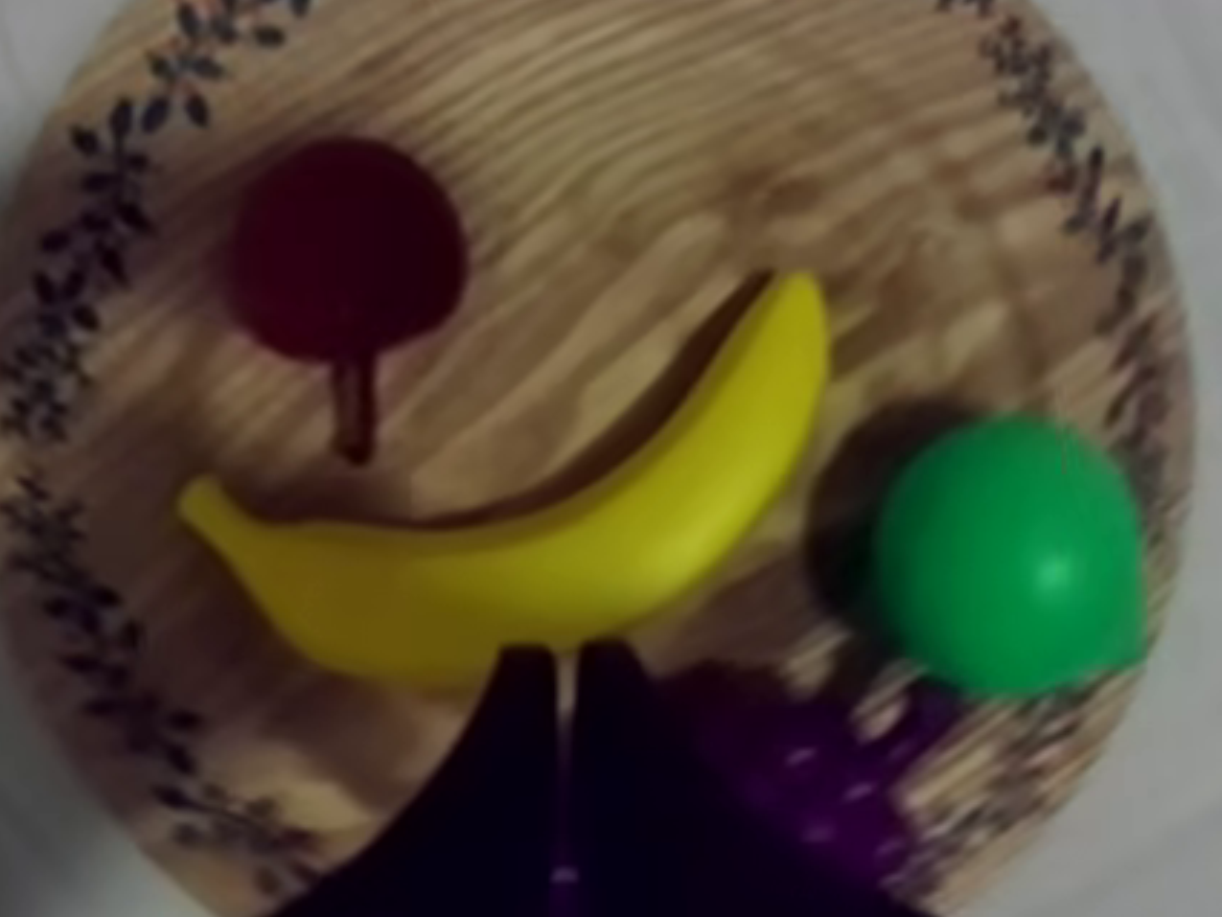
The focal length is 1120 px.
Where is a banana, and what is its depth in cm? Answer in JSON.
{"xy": [533, 541], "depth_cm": 24.5}
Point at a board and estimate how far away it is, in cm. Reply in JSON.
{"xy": [590, 185], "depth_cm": 27.0}
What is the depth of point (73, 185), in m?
0.24
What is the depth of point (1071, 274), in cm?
29.2
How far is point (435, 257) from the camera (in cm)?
22.9
